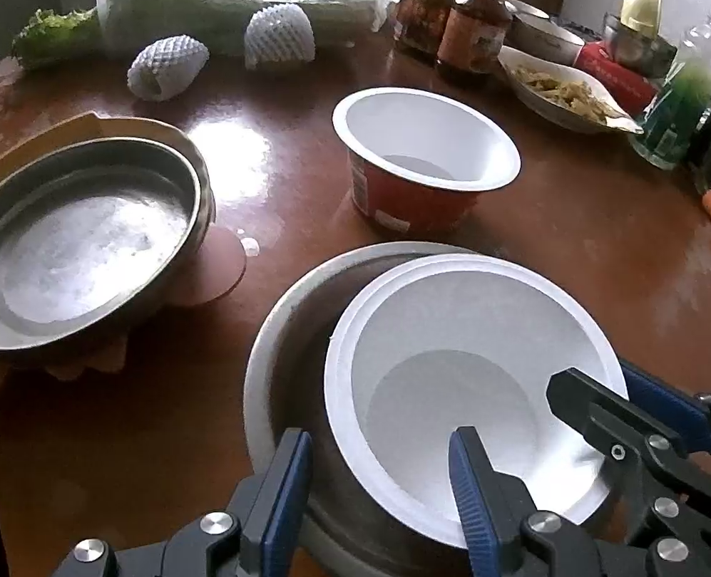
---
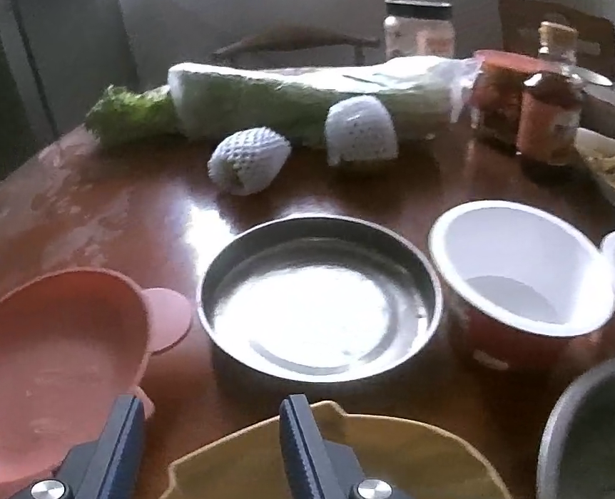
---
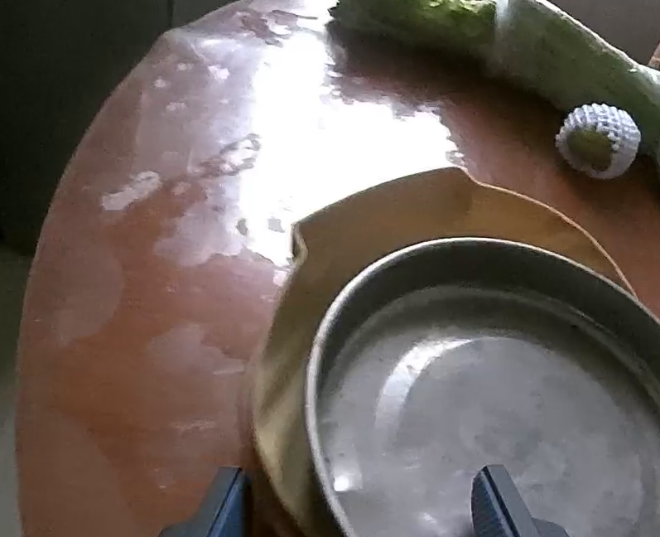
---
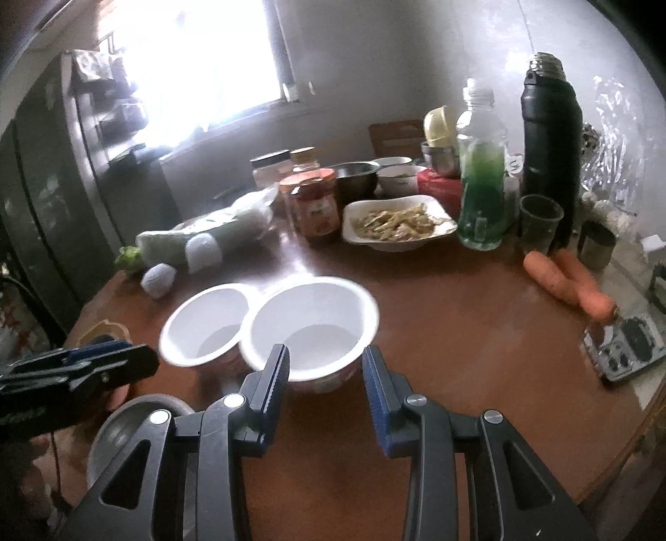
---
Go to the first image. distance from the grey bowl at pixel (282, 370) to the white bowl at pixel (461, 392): 7.5 cm.
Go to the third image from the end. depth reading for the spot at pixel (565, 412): 15.0 cm.
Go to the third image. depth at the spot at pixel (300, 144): 27.1 cm.
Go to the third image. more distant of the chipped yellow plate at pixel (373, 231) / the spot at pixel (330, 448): The chipped yellow plate at pixel (373, 231).
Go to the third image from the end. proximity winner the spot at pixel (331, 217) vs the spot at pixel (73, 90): The spot at pixel (331, 217).
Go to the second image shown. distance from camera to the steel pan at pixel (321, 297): 26.9 cm.
